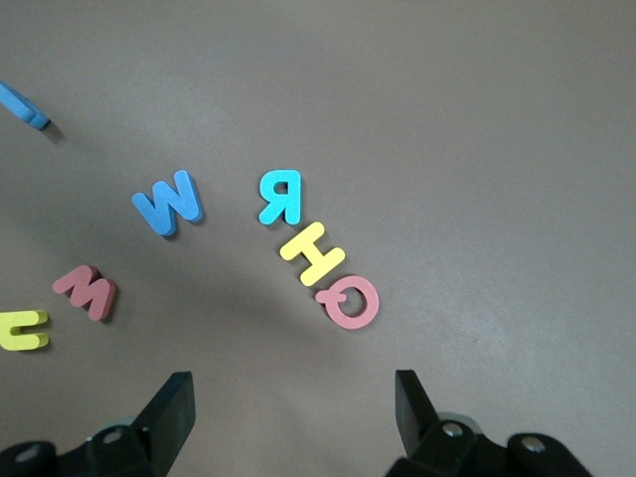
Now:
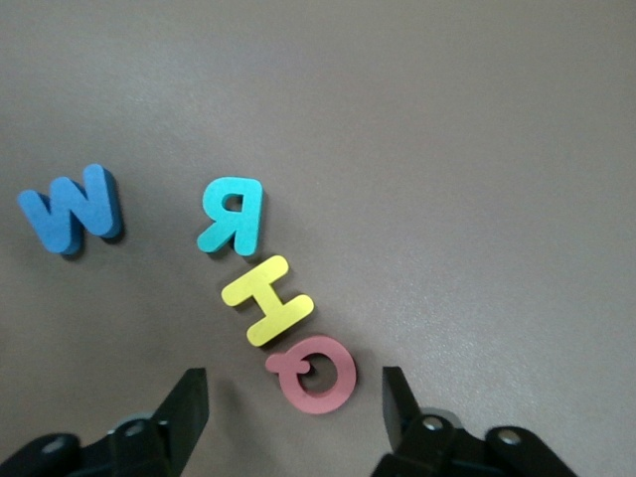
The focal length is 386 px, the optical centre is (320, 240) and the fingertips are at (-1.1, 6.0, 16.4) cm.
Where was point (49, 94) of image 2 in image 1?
[140, 123]
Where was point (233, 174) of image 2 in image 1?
[278, 167]
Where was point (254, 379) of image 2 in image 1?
[307, 308]
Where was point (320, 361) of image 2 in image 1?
[353, 292]
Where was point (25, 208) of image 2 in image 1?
[137, 205]
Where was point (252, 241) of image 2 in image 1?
[297, 214]
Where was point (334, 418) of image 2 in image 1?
[365, 331]
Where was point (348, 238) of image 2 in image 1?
[364, 206]
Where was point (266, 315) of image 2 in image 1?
[312, 264]
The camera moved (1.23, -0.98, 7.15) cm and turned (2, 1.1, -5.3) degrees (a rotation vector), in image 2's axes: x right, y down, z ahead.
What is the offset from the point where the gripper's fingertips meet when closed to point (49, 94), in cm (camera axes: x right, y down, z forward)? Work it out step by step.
Match in image 1: (140, 123)
Lens distortion: small
Without the rotation = (140, 123) rotated by (-2, -1.1, 5.3) degrees = (144, 120)
Shift in x = 144 − 49 = 95 px
Pixels from centre = 144 − 320 = -176 px
Depth = (focal length × move right − pixels from centre × move ahead) ÷ shift = (386 × 1.23 − (-176) × 7.15) ÷ 95 = (474.78 − (-1258.4)) ÷ 95 = 1733.18 ÷ 95 = 18.2 cm
Right of the camera ≈ -12.9 cm
Down from the camera ≈ -7.0 cm
Offset = (right, down, depth) − fingertips = (-12.9, -7.0, 18.2) − (-1.1, 6.0, 16.4) = (-11.8, -13.0, 1.8) cm
Is that point where the fingertips would close? no
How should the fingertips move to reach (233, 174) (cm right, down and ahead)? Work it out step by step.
Match in image 1: (278, 167)
Lens distortion: small
Without the rotation = (278, 167) rotated by (-2, -1.1, 5.3) degrees = (277, 177)
Shift in x = 277 − 233 = 44 px
Pixels from centre = 277 − 320 = -43 px
Depth = (focal length × move right − pixels from centre × move ahead) ÷ shift = (386 × 1.23 − (-43) × 7.15) ÷ 44 = (474.78 − (-307.45)) ÷ 44 = 782.23 ÷ 44 = 17.8 cm
Right of the camera = (x − centre x) × depth ÷ focal length = (233 − 320) × 17.8 ÷ 386 = -4.0 cm
Down from the camera = (y − centre y) × depth ÷ focal length = (174 − 240) × 17.8 ÷ 386 = -3.0 cm
Offset = (right, down, depth) − fingertips = (-4.0, -3.0, 17.8) − (-1.1, 6.0, 16.4) = (-2.9, -9.0, 1.4) cm
Is that point where the fingertips would close? no
